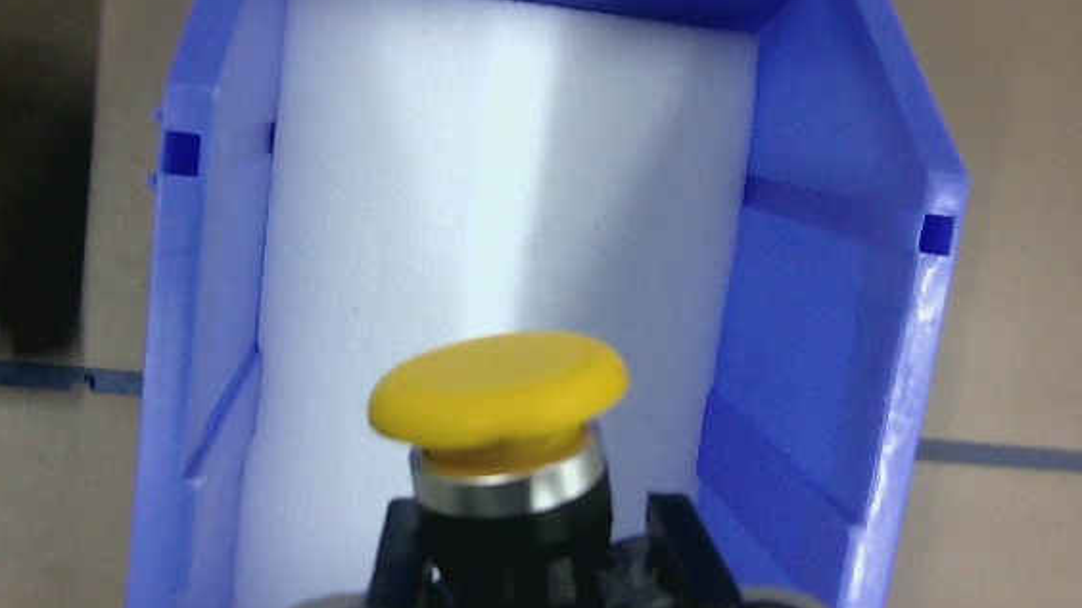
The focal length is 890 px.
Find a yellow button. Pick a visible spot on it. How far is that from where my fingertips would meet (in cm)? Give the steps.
Where the fingertips would meet: at (537, 551), depth ≈ 16.0 cm
Yellow button: at (495, 403), depth ≈ 13.8 cm
Ahead = object depth - fingertip depth = 13.8 - 16.0 = -2.2 cm
Right of the fingertips ≈ -0.8 cm
Down from the fingertips ≈ -3.1 cm
Straight-line distance = √(ahead² + right² + down²) = √((-2.2)² + (-0.8)² + (-3.1)²) = 3.9 cm
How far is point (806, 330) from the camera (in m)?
0.29
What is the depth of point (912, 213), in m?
0.24
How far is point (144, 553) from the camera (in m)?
0.23
